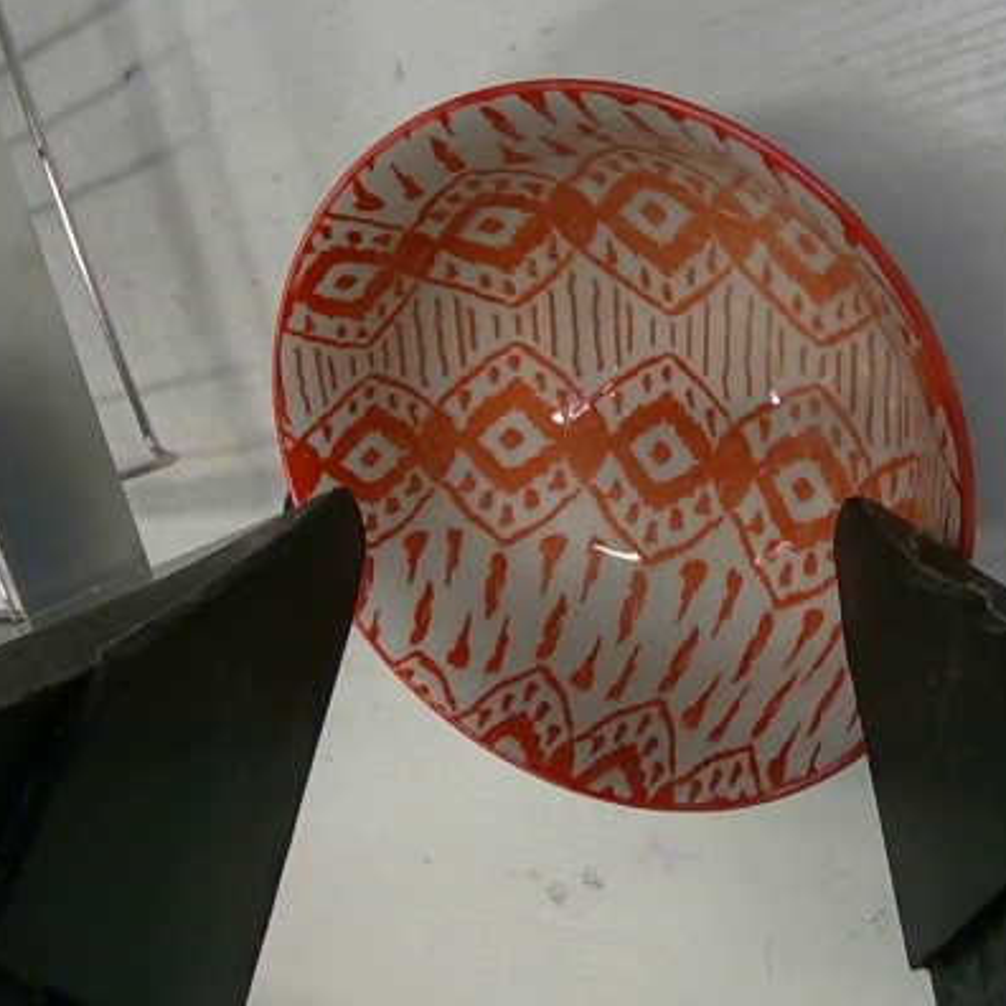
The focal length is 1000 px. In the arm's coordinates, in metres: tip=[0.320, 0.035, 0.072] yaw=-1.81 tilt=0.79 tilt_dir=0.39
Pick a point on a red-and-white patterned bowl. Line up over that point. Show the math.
Red-and-white patterned bowl: pixel (600, 356)
Going straight down, the gripper lands at: (739, 439)
Gap right in the image ≈ -0.027 m
Gap up in the image ≈ 0.014 m
Image right, in the arm's axes = (cos(yaw), sin(yaw)) = (cos(-1.81), sin(-1.81)) = (-0.237, -0.972)
Image up, in the arm's axes = (-sin(yaw), cos(yaw)) = (0.972, -0.237)
Move = gap right × image right + gap up × image up = -0.027 × (-0.237, -0.972) + 0.014 × (0.972, -0.237) = (0.020, 0.023) m
Goal = tip + move = (0.320, 0.035) + (0.020, 0.023) = (0.340, 0.058) m
Distance to move = √(0.020² + 0.023²) = 0.030 m
Lined up before the move (within 0.02 m)? 0.030 ≥ 0.02, so no
